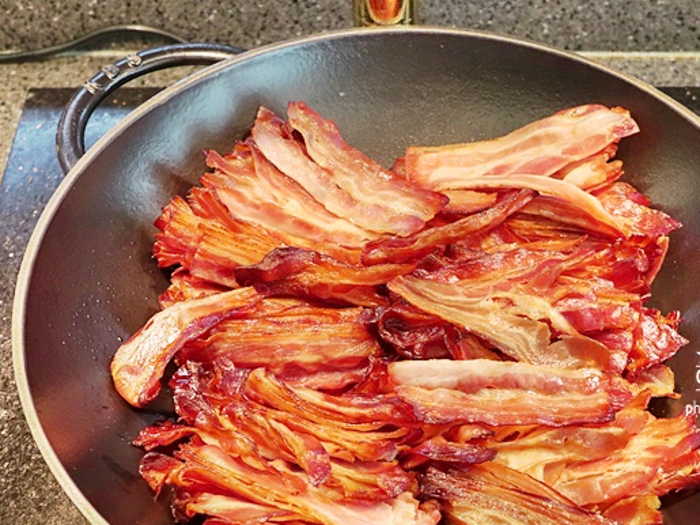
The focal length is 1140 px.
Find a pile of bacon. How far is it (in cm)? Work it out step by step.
Pixel: (413, 361)
Edge pixels: (124, 344), (670, 373)
Apparent span = √((670 - 124)² + (373 - 344)²) = 547 px
Real span ≈ 27.2 cm
Distance = focal length × real span / apparent span = 1140 × 27.2 / 547 = 56.7 cm
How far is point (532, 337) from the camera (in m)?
0.562
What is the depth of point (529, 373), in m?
0.547
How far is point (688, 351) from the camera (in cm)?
60.0
